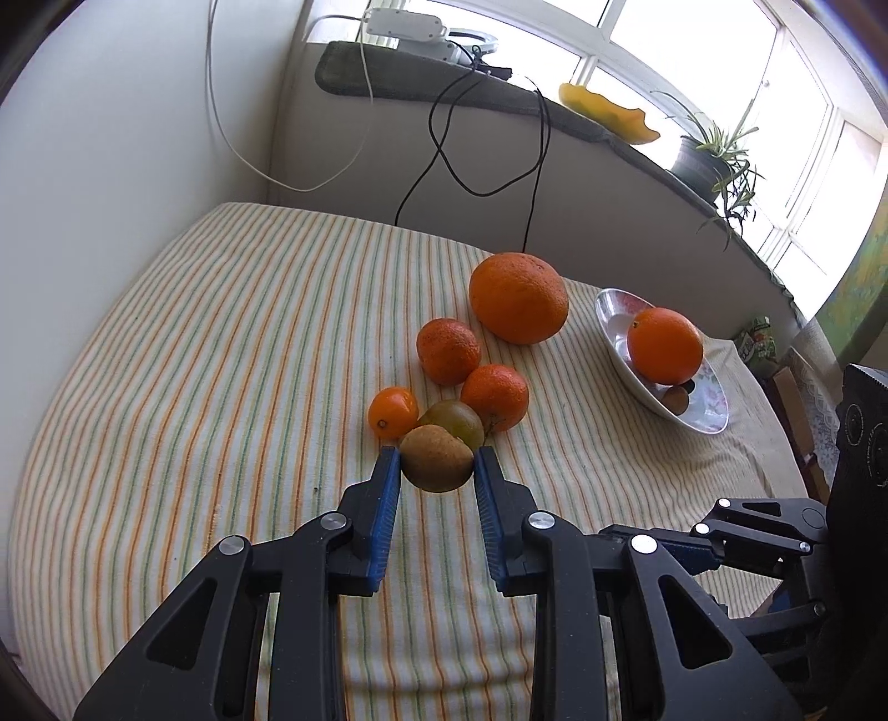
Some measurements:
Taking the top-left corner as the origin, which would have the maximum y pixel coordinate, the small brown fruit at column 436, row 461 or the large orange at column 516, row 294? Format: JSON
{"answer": "the small brown fruit"}
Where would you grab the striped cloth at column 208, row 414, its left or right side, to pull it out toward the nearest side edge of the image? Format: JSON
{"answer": "left"}
